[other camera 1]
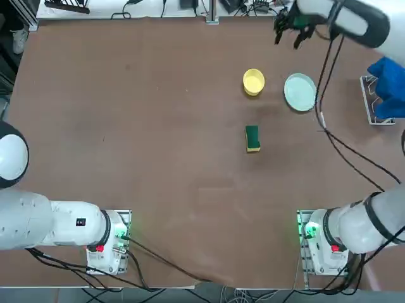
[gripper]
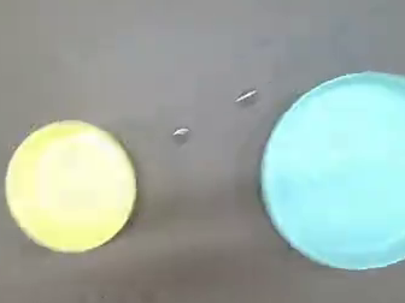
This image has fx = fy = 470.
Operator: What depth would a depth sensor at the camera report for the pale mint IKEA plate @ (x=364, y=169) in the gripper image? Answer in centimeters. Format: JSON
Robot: {"answer_cm": 46.3}
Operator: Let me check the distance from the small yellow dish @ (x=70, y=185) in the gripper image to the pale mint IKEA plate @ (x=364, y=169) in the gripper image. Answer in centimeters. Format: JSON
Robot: {"answer_cm": 28.6}
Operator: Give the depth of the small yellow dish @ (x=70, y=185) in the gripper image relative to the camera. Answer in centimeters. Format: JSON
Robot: {"answer_cm": 45.2}
